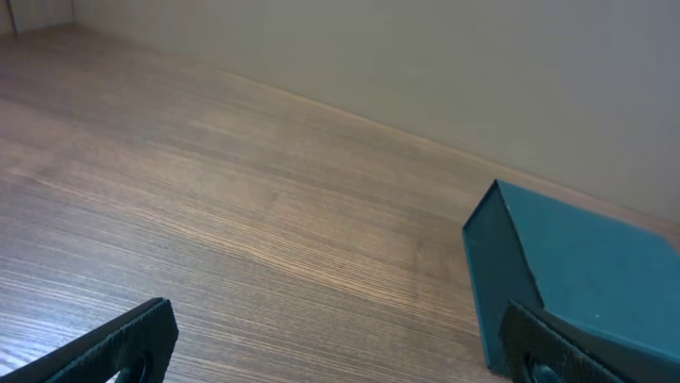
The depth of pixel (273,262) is 311mm.
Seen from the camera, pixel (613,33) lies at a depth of 499mm.
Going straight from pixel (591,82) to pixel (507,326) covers 604mm.
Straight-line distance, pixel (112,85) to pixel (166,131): 132mm.
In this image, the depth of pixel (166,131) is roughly 420mm.
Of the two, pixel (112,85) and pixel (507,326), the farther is pixel (112,85).
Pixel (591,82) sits 538mm from the camera.
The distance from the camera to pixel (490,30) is 522mm.
